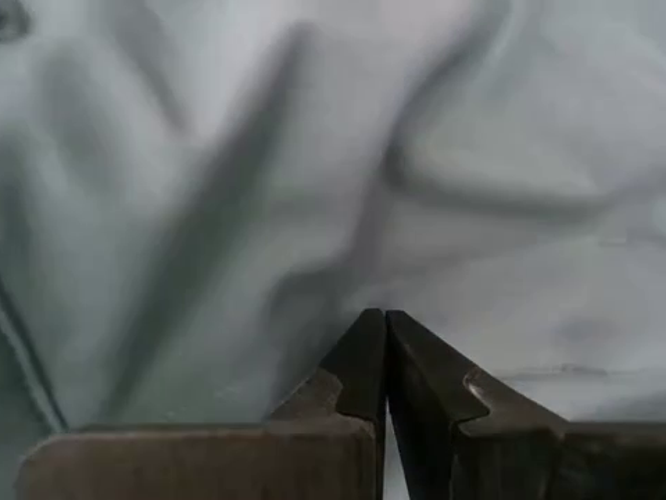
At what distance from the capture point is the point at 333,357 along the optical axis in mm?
79

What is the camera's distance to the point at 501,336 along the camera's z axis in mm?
133

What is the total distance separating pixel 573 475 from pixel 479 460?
16mm

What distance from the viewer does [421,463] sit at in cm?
7.4

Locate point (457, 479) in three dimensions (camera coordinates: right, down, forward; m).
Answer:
(0.016, 0.030, 0.057)

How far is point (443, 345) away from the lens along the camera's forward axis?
83mm

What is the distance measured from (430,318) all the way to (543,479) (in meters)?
0.10

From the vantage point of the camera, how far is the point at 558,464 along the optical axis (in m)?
0.04

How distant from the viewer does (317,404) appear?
6.2 centimetres

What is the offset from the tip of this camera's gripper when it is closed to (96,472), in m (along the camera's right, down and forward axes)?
(-0.031, -0.002, -0.073)

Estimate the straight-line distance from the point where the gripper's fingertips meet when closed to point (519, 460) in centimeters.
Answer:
6.9

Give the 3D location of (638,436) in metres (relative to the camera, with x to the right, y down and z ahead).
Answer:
(0.024, 0.015, 0.034)

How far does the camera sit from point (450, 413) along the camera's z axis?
6.0cm

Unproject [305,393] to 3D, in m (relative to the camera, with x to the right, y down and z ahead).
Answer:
(-0.004, 0.021, 0.066)

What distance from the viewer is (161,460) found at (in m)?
0.04

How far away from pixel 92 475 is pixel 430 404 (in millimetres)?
46

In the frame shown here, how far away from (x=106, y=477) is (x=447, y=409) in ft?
0.14

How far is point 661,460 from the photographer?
3.5 centimetres
